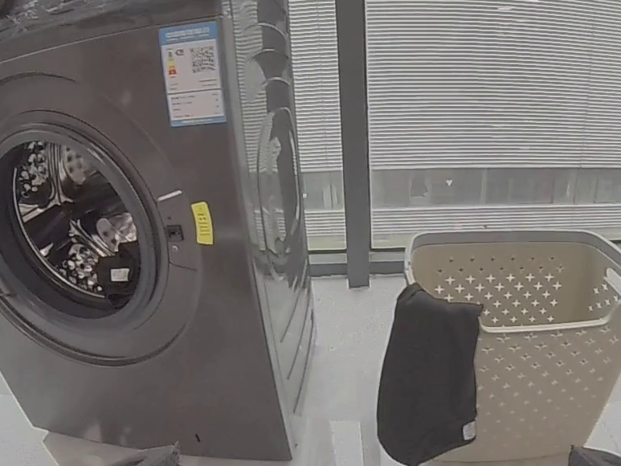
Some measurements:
- the garment est. width: 14 centimeters
